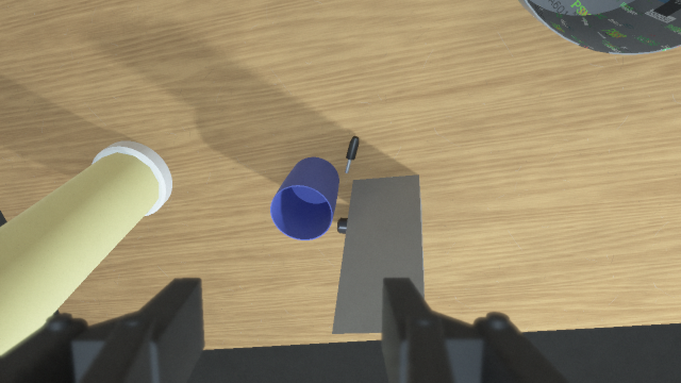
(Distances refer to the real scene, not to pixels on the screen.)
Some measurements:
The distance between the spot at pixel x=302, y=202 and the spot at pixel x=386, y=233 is 12 centimetres.
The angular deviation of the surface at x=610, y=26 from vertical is 7 degrees.
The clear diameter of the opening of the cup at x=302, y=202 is 6 centimetres.
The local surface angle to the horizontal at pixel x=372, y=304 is 80 degrees.
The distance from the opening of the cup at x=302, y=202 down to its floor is 7 centimetres.
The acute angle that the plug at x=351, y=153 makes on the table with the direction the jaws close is 77 degrees.
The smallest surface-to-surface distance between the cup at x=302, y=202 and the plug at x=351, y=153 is 1 centimetre.
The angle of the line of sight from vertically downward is 28 degrees.
